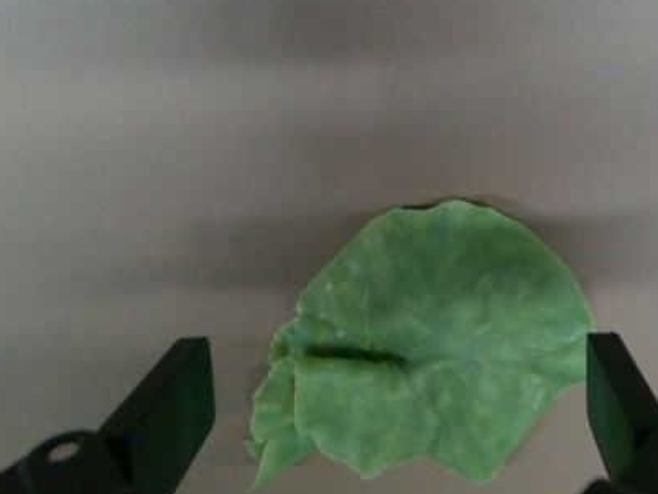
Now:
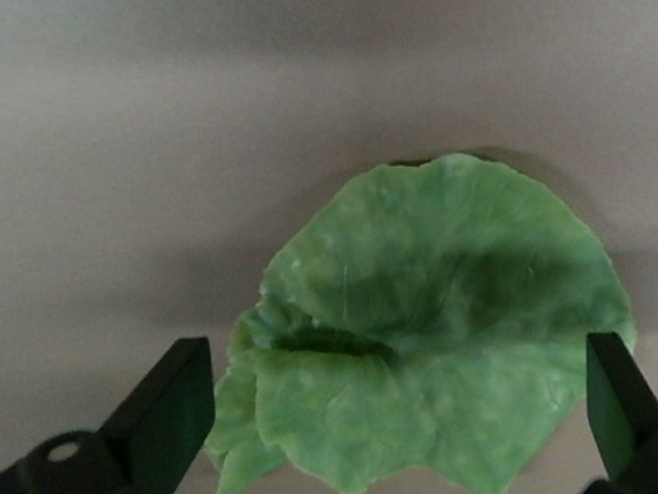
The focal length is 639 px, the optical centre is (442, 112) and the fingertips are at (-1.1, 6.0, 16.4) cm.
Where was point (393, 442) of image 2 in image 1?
[403, 433]
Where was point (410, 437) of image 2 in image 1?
[417, 429]
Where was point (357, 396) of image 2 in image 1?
[375, 394]
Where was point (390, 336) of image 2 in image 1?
[402, 346]
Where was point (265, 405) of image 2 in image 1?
[301, 401]
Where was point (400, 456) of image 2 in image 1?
[408, 447]
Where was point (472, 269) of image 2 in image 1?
[468, 292]
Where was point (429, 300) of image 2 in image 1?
[433, 316]
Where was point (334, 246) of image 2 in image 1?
[358, 272]
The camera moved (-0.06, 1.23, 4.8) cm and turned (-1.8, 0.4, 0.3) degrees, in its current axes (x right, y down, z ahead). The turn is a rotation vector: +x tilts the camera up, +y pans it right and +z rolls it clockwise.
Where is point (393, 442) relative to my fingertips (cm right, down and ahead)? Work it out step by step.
In image 1: (403, 433)
Lens distortion: small
Corrected for the turn = (403, 433) rotated by (1.8, -0.4, -0.3) degrees = (401, 409)
Shift in y = 409 − 442 = -33 px
Pixels from centre = 409 − 112 = 297 px
Depth = (focal length × move down − pixels from centre × move ahead) / shift = (639 × 1.23 − 297 × 4.8) / (-33) = (785.97 − 1425.6) / (-33) = -639.63 / (-33) = 19.4 cm
Right of the camera = (x − centre x) × depth / focal length = (393 − 442) × 19.4 / 639 = -1.5 cm
Down from the camera = (y − centre y) × depth / focal length = (442 − 112) × 19.4 / 639 = 10.0 cm
Offset = (right, down, depth) − fingertips = (-1.5, 10.0, 19.4) − (-1.1, 6.0, 16.4) = (-0.4, 4.0, 3.0) cm
Between the fingers? no
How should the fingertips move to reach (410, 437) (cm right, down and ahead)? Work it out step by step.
In image 1: (417, 429)
Lens distortion: small
Corrected for the turn = (417, 429) rotated by (1.8, -0.4, -0.3) degrees = (415, 405)
Shift in y = 405 − 437 = -32 px
Pixels from centre = 405 − 112 = 293 px
Depth = (focal length × move down − pixels from centre × move ahead) / shift = (639 × 1.23 − 293 × 4.8) / (-32) = (785.97 − 1406.4) / (-32) = -620.43 / (-32) = 19.4 cm
Right of the camera = (x − centre x) × depth / focal length = (410 − 442) × 19.4 / 639 = -1.0 cm
Down from the camera = (y − centre y) × depth / focal length = (437 − 112) × 19.4 / 639 = 9.9 cm
Offset = (right, down, depth) − fingertips = (-1.0, 9.9, 19.4) − (-1.1, 6.0, 16.4) = (0.1, 3.9, 3.0) cm
Between the fingers? no
